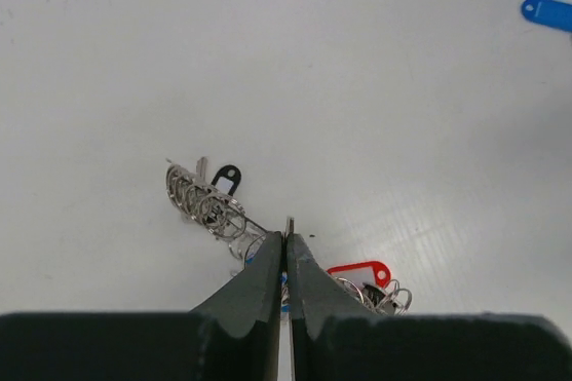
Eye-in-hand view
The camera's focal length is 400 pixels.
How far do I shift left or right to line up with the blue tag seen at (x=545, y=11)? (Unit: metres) right by 0.198
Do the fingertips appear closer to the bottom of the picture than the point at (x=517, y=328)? no
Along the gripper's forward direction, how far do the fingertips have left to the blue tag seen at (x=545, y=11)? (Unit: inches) 8.7
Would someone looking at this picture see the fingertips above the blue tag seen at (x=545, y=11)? no
